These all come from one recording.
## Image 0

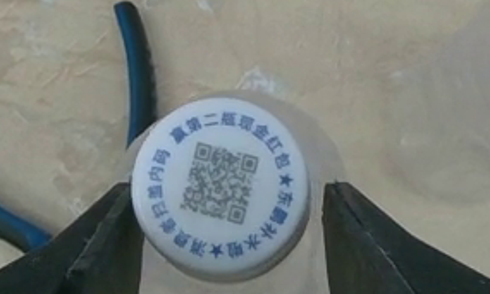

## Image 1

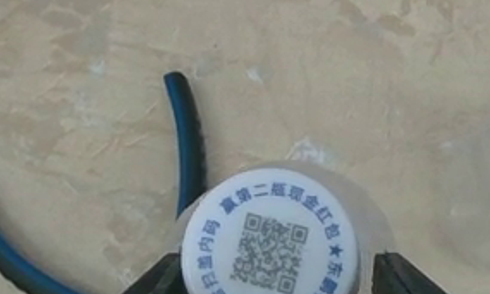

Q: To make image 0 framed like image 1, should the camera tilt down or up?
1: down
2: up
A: 2
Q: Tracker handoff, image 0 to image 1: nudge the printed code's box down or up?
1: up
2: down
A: 2
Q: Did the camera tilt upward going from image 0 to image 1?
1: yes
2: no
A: 1
